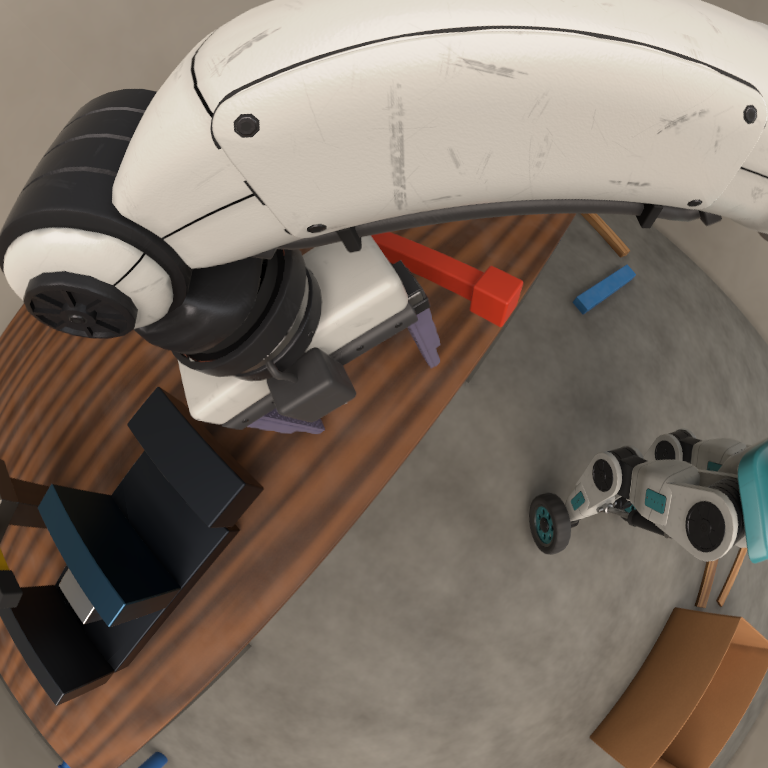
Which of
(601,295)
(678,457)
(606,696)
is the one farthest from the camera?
(601,295)

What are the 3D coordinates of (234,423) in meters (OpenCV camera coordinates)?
(-0.089, 0.023, 0.189)

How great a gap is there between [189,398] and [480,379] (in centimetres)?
119.1

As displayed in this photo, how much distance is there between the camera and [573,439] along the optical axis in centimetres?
117.6

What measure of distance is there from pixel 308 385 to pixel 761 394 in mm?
2838

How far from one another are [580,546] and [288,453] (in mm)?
1207

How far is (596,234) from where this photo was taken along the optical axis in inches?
63.73

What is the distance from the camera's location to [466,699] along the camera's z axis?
2.674 ft

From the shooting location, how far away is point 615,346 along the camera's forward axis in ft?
4.389

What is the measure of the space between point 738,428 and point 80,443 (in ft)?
8.579

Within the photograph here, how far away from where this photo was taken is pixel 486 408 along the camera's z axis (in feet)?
3.985

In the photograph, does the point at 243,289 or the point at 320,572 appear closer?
the point at 243,289

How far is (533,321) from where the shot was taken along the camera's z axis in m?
1.362

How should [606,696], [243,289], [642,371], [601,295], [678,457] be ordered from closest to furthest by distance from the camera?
[243,289] → [678,457] → [606,696] → [642,371] → [601,295]

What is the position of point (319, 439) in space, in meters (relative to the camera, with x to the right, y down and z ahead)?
(-0.065, 0.056, 0.335)

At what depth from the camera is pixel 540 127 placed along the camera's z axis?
0.040 meters

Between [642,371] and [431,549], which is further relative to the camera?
[642,371]

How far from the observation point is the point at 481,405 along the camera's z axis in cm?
121.8

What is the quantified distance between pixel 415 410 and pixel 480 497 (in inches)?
34.78

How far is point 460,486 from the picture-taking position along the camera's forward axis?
3.643ft

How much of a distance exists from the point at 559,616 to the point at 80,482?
4.611 ft

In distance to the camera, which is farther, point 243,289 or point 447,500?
point 447,500

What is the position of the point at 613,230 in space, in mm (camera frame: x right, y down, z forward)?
(1441, -964, 1653)
